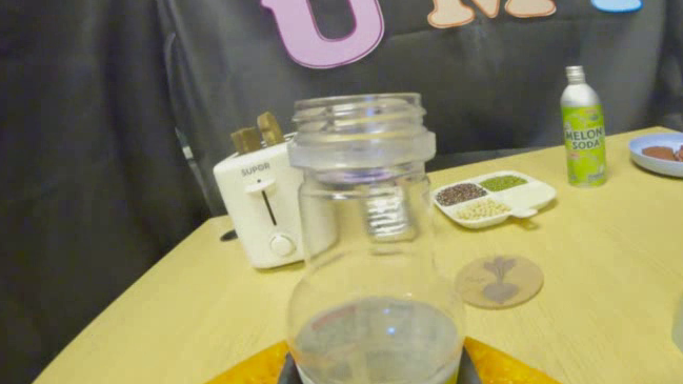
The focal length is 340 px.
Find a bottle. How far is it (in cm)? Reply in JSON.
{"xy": [375, 286], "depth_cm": 9.5}
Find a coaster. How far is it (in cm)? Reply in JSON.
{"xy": [499, 279], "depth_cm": 30.4}
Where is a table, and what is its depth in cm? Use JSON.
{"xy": [630, 286], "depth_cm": 23.9}
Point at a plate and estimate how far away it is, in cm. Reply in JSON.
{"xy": [680, 154], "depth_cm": 41.4}
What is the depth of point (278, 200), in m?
0.399
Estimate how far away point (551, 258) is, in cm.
31.5
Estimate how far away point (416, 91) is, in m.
0.750
